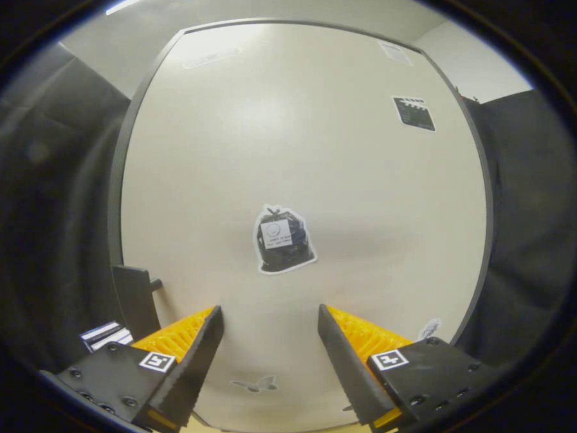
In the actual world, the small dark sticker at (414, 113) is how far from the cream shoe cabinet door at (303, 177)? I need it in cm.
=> 15.6 cm
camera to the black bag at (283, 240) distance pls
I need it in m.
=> 0.156 m
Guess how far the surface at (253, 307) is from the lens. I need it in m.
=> 0.152 m
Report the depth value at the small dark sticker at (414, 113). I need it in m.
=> 0.170 m
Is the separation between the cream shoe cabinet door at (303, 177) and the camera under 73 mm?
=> no
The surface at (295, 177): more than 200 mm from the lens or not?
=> no
